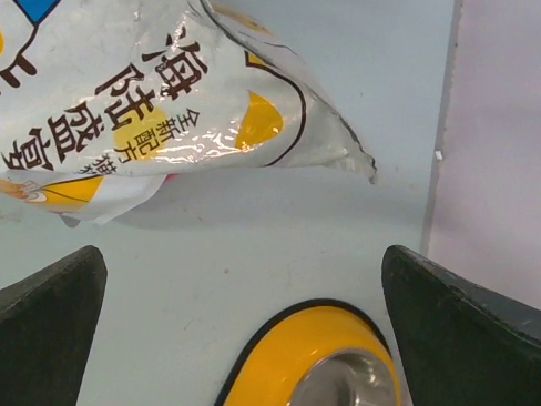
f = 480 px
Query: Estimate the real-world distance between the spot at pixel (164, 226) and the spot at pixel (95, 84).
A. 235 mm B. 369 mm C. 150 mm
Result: A
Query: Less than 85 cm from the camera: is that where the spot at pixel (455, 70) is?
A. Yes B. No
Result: A
